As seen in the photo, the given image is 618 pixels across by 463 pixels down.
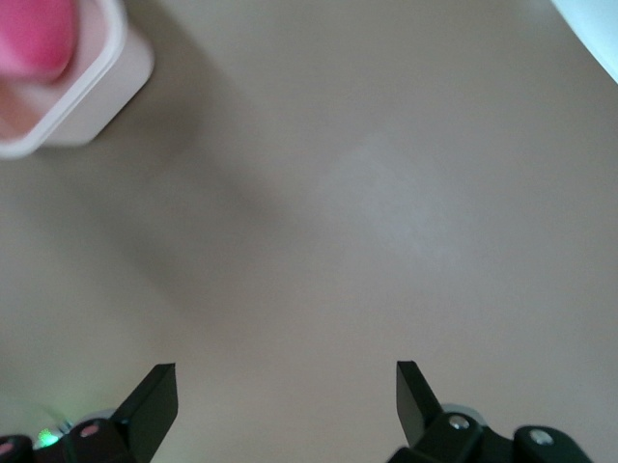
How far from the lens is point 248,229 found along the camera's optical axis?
0.566 metres

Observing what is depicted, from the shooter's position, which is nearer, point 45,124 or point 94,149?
point 45,124

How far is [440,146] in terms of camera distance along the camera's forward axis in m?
0.535

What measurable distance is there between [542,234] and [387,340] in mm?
277

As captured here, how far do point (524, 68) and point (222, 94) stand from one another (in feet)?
1.403

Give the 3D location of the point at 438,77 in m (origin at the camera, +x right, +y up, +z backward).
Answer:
(0.179, 0.219, -0.523)

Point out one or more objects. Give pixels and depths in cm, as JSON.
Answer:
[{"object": "hot-pink toy", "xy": [34, 38], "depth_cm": 46.2}, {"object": "box", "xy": [92, 92], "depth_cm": 43.4}]

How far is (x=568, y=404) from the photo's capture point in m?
0.573

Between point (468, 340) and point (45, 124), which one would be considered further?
point (468, 340)

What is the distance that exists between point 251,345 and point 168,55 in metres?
0.454

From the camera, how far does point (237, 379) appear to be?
0.600 metres

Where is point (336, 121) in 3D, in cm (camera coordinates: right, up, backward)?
(3.6, 16.2, -53.9)

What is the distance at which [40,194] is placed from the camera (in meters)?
0.576

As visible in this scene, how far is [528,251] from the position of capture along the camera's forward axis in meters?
0.547

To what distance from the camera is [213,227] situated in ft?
1.866

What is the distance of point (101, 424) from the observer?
107 mm

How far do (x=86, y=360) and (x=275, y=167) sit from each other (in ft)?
1.463

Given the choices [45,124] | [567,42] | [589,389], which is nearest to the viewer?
[45,124]
